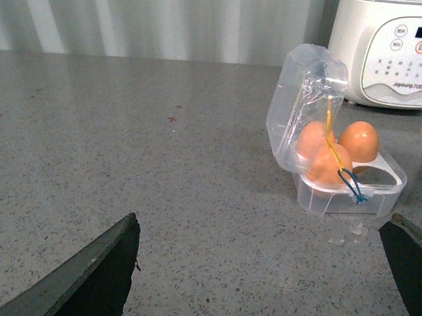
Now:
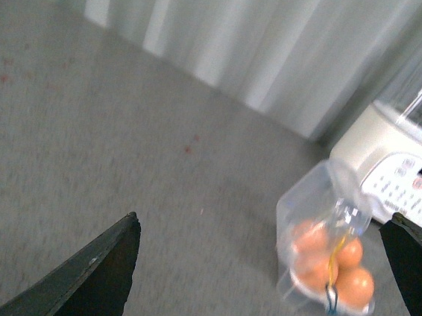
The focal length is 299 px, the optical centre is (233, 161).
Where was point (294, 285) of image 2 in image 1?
[312, 190]
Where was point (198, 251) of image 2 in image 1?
[205, 198]
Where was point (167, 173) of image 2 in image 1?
[156, 145]
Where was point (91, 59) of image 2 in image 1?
[58, 82]
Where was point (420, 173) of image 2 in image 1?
[418, 34]
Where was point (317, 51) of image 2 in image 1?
out of view
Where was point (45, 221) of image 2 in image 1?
[43, 224]
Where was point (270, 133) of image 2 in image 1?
[257, 76]
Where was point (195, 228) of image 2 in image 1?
[197, 180]
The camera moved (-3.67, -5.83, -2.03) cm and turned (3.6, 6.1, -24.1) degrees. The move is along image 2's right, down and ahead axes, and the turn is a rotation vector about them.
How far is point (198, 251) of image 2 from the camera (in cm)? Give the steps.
Match in image 1: (205, 198)
Lens distortion: small
Without the rotation = (205, 198) rotated by (-3.6, -6.1, 24.1) degrees = (156, 196)
Shift in y = 196 - 251 = -55 px
Pixels from centre = 196 - 161 = 35 px
Depth = (focal length × move down - pixels from centre × move ahead) / shift = (299 × (-5.83) - 35 × (-2.03)) / (-55) = (-1743.17 - (-71.05)) / (-55) = -1672.12 / (-55) = 30.4 cm
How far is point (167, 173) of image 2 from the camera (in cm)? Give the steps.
Match in image 1: (156, 145)
Lens distortion: small
Without the rotation = (156, 145) rotated by (-3.6, -6.1, 24.1) degrees = (132, 125)
Shift in y = 125 - 173 = -48 px
Pixels from centre = 125 - 161 = -36 px
Depth = (focal length × move down - pixels from centre × move ahead) / shift = (299 × (-5.83) - (-36) × (-2.03)) / (-48) = (-1743.17 - 73.08) / (-48) = -1816.25 / (-48) = 37.8 cm
